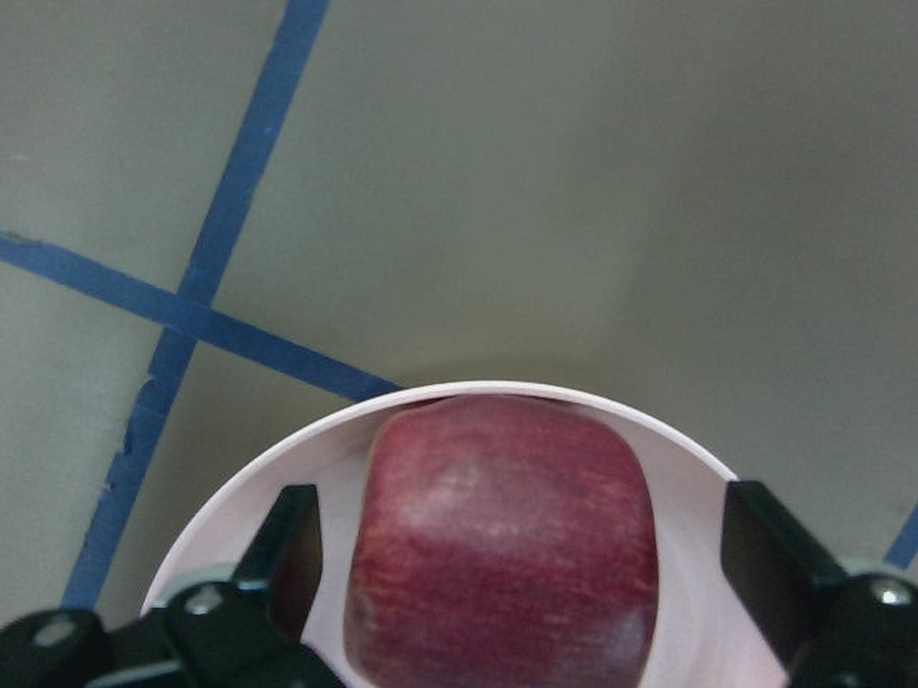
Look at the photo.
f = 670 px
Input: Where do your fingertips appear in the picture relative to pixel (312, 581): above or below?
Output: In the picture, the fingertips are above pixel (312, 581).
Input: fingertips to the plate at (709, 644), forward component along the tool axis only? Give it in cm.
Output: About 4.1 cm, forward only.
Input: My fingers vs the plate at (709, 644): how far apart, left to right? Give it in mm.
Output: From here, 63 mm right.
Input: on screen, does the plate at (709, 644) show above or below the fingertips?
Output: The plate at (709, 644) appears below the fingertips in the shot.
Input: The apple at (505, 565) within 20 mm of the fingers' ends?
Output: Nope
